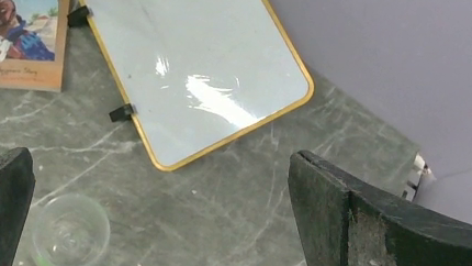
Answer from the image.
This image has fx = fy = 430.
Operator: how far in front of the tool tip is the white board @ x=206, y=66, along the approach
(in m) Roughly is fine. Return JSON.
Robot: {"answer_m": 0.28}
Operator: What left-right shift would put the TCP in line with the white board @ x=206, y=66 in m? Roughly is fine. Return JSON. Count left as positive.
Robot: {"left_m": -0.04}
